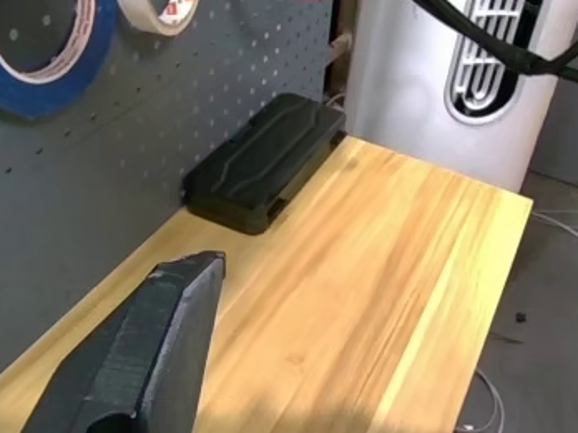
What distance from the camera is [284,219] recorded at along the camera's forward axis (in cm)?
61.0

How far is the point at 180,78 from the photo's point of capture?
52.1cm

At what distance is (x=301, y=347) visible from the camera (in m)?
0.494

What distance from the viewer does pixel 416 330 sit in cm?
51.6

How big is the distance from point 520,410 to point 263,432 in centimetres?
87.6

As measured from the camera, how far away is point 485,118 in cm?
99.5

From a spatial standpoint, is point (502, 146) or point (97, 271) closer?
point (97, 271)

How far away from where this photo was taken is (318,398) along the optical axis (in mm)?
457

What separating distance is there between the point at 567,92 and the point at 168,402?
5.974ft

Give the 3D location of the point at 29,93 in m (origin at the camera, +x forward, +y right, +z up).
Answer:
(0.369, -0.135, 0.064)

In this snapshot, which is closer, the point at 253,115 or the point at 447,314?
the point at 447,314

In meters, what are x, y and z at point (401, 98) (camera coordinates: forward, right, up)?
(0.998, 0.171, 0.178)

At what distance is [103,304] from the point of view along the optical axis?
500mm

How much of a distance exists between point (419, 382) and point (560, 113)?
1.498 metres

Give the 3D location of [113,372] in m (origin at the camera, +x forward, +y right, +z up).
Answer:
(0.085, -0.022, -0.020)

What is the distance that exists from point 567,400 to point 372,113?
65.9 cm

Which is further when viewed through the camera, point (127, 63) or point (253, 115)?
point (253, 115)

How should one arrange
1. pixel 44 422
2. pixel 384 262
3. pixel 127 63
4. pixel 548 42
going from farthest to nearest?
pixel 548 42, pixel 384 262, pixel 127 63, pixel 44 422

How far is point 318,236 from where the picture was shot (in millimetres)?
598

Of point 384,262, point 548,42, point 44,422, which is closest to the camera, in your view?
point 44,422

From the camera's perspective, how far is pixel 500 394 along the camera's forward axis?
1.188 metres

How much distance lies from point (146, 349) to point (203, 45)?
18.64 inches

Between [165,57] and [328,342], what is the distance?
0.790ft
